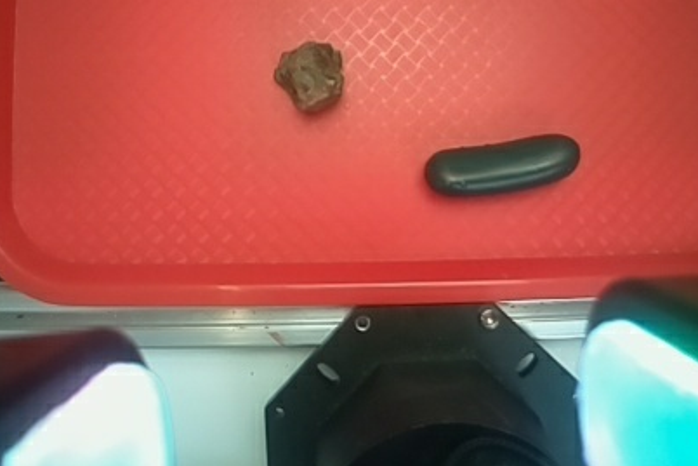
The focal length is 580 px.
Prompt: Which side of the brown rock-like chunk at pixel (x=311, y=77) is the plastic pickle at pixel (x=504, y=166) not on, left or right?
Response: left

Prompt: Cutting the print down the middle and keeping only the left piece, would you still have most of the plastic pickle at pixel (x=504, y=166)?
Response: no

